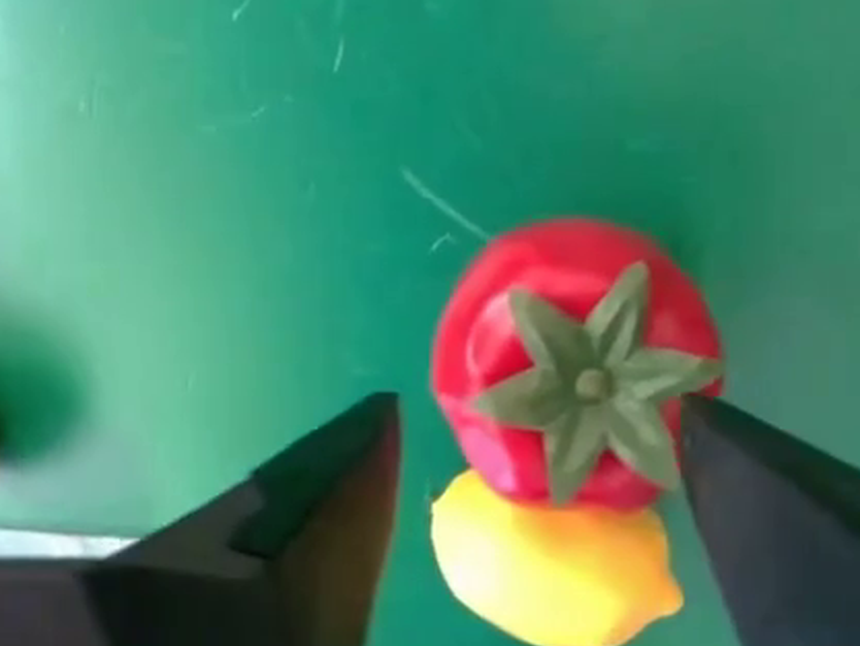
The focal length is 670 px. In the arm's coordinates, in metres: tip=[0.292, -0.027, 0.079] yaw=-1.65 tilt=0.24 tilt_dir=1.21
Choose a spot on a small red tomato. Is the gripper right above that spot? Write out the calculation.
Small red tomato: pixel (576, 345)
Spot straight below the gripper: (560, 395)
Offset right in the picture: about 0.002 m
Offset up in the picture: about 0.008 m
Picture right, in the arm's axes = (cos(yaw), sin(yaw)) = (cos(-1.65), sin(-1.65)) = (-0.079, -0.997)
Picture up, in the arm's axes = (-sin(yaw), cos(yaw)) = (0.997, -0.079)
Move = offset right * picture right + offset up * picture up = 0.002 * (-0.079, -0.997) + 0.008 * (0.997, -0.079) = (0.008, -0.003) m
New position = tip + move = (0.292, -0.027) + (0.008, -0.003) = (0.300, -0.030) m
Distance to move = sqrt(0.008^2 + (-0.003)^2) = 0.009 m
Lined up (within 0.02 m)? 0.009 < 0.02, so yes
